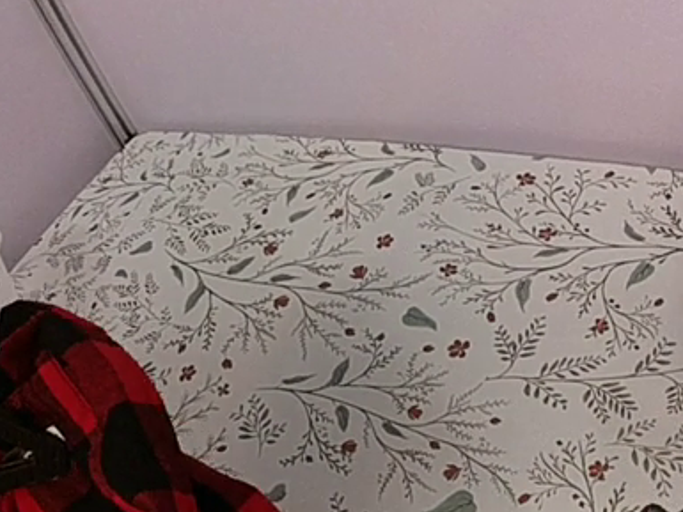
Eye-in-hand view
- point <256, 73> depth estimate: 69.1cm
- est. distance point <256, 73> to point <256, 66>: 1.1cm
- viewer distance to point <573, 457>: 35.7cm
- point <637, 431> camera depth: 35.2cm
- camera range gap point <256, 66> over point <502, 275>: 20.3cm
